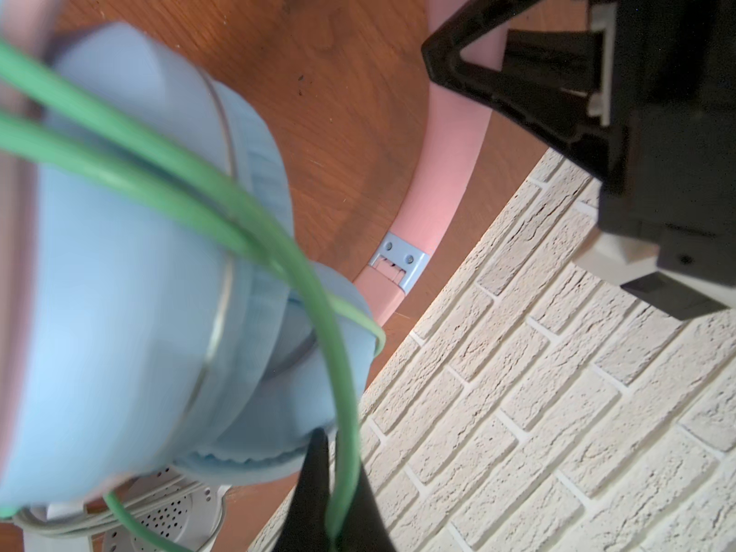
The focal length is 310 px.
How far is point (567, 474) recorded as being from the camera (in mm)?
459

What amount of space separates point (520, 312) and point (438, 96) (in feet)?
1.498

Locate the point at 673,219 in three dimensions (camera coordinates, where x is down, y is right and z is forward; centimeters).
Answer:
(-1.1, 6.4, 7.4)

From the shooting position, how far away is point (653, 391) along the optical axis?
43.9 cm

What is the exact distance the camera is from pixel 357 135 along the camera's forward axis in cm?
25.3

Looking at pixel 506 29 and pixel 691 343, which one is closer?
pixel 506 29

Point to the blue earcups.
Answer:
(123, 286)

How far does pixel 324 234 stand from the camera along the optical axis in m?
0.288

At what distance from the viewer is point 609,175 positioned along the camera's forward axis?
8.3 cm

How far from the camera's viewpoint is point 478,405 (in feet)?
1.716

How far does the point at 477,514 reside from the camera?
49.5 cm

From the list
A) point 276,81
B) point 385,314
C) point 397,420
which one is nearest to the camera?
point 385,314

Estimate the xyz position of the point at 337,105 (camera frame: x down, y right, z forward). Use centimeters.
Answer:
(-11.9, -2.4, 22.6)

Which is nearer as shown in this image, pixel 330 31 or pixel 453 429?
pixel 330 31

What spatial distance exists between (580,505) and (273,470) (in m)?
0.522

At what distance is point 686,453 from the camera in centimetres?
41.7

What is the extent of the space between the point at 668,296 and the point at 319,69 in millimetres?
212

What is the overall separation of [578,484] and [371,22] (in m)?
0.555

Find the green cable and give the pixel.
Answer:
[175,191]
